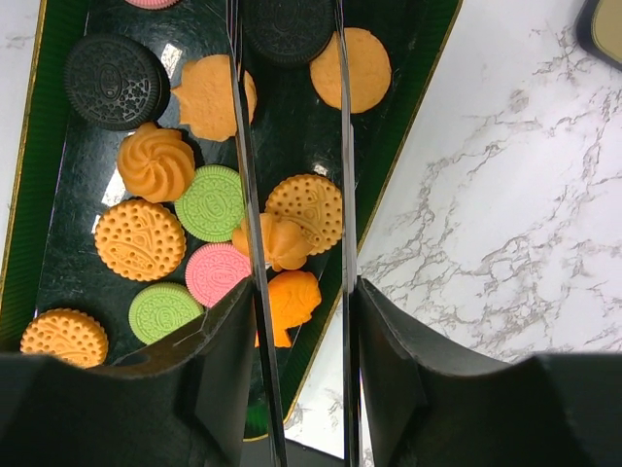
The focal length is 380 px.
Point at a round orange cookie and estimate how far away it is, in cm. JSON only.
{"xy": [139, 235], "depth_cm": 21.1}
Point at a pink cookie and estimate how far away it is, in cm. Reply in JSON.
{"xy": [217, 267], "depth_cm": 22.5}
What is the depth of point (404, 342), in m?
0.084
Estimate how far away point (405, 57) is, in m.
0.208
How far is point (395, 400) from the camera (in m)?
0.069
